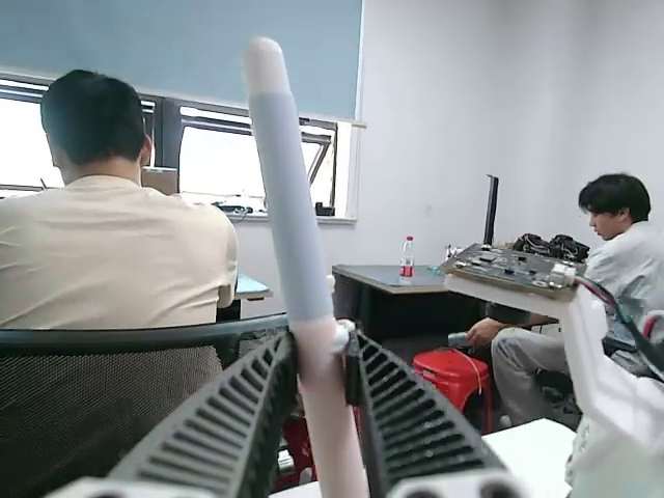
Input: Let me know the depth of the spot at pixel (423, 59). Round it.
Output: 10 feet.
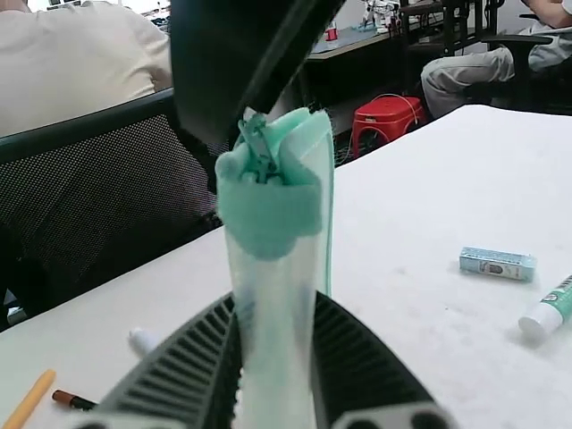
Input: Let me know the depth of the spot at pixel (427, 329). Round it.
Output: 1 foot.
